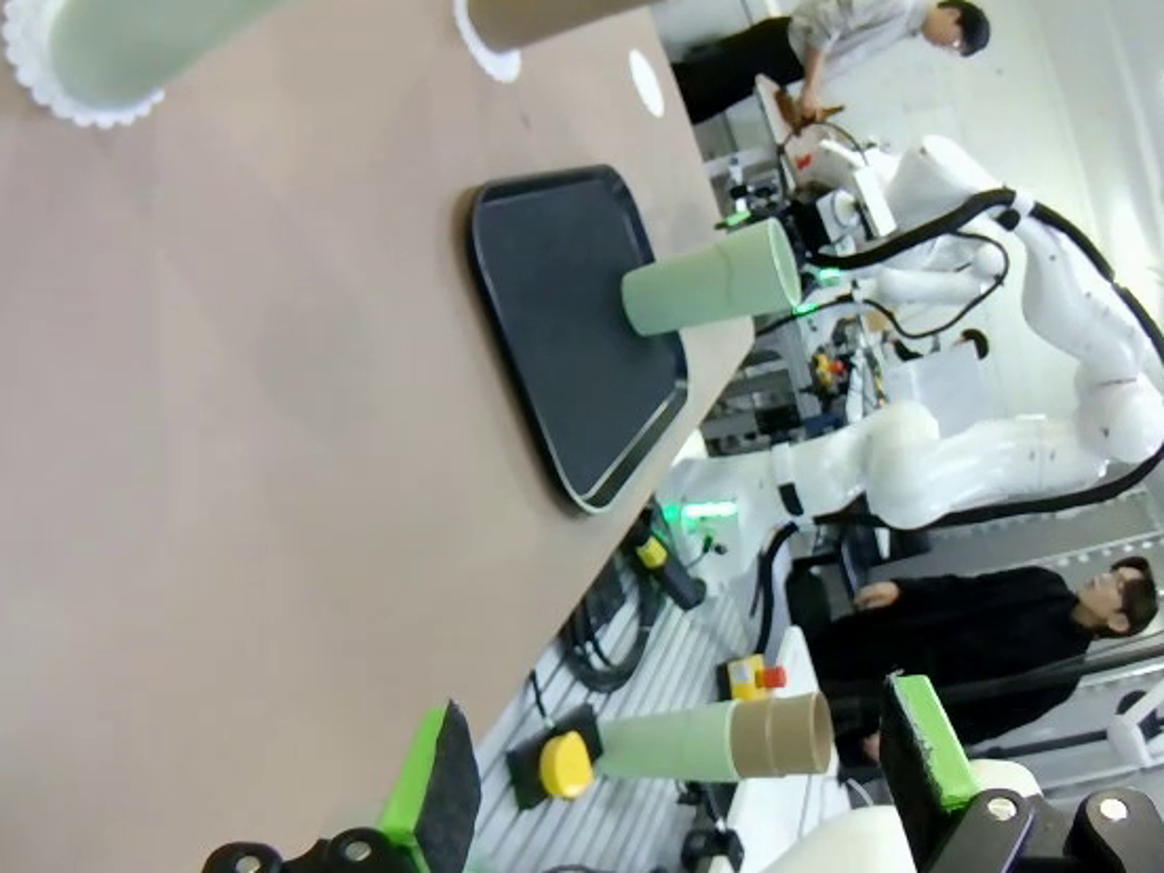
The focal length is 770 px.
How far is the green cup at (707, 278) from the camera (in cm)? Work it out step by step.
Real size: about 6.7 cm
Edges: (701, 252), (718, 321)
Size in pixels = sqrt((718 - 701)^2 + (321 - 252)^2) = 71 px
Distance = focal length * real size / size in pixels = 770 * 6.7 / 71 = 72.7 cm
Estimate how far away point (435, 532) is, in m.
0.428
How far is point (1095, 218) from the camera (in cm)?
413.9
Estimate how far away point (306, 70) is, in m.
0.389
